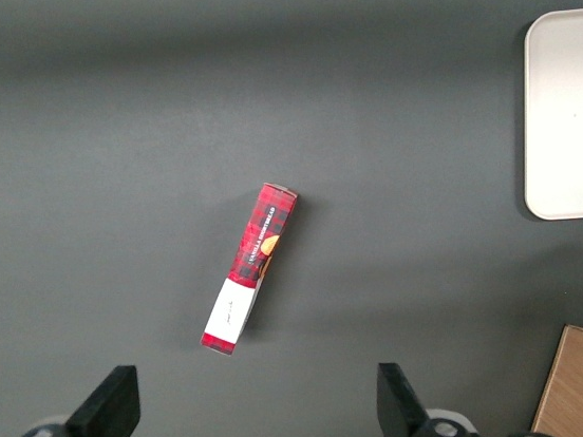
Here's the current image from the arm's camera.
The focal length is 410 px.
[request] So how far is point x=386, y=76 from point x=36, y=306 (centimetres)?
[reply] Approximately 57.4 centimetres.
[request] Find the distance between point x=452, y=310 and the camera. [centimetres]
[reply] About 55.8 centimetres from the camera.
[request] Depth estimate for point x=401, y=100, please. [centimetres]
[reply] Close to 53.8 centimetres.
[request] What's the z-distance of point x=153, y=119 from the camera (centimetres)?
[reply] The depth is 54.6 centimetres.
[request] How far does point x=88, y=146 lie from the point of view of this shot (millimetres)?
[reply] About 550 millimetres.
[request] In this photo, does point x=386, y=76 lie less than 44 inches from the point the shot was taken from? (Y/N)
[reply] Y
